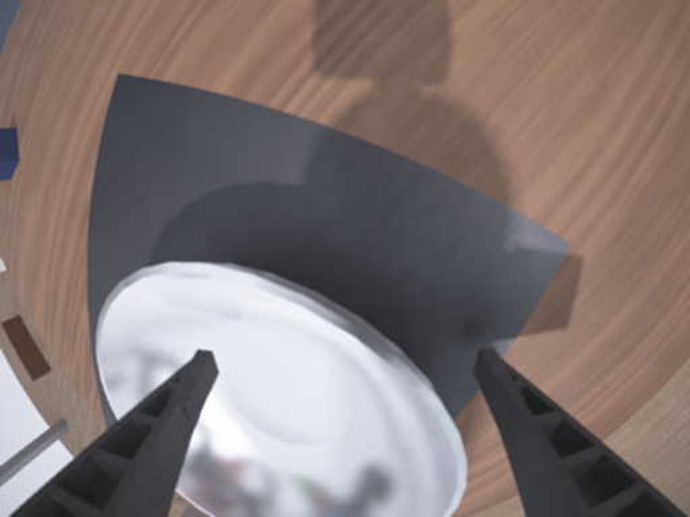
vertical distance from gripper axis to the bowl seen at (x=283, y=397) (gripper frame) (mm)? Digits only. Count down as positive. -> 43
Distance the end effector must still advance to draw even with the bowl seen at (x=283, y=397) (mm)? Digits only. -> 22
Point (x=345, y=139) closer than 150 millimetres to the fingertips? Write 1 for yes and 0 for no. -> 1
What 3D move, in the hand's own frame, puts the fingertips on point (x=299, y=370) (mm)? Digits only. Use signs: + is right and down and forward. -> (-21, 24, 22)
